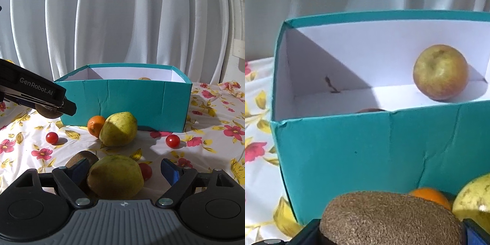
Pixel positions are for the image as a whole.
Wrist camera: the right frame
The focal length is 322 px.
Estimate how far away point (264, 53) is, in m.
0.46
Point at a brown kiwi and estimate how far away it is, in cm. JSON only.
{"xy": [392, 240], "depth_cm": 12.1}
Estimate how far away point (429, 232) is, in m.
0.12
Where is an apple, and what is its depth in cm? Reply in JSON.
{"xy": [440, 73], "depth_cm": 37.1}
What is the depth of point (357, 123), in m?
0.20
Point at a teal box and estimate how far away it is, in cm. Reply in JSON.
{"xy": [433, 143], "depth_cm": 23.1}
